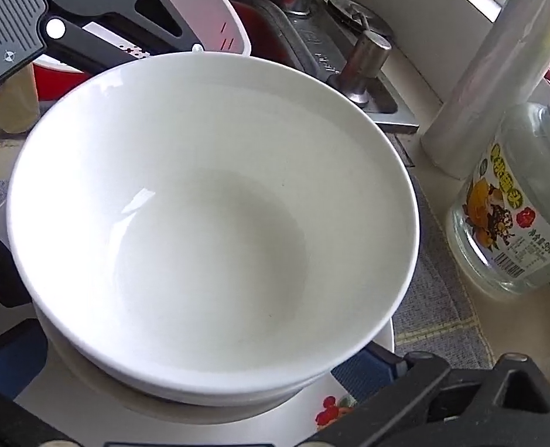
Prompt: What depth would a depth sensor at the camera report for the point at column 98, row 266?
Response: Roughly 12.3 cm.

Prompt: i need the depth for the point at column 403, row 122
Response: Roughly 36.4 cm.

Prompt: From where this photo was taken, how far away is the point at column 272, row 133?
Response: Roughly 14.0 cm.

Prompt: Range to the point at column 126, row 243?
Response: Roughly 13.2 cm.

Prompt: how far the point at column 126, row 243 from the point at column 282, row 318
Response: Roughly 5.4 cm.

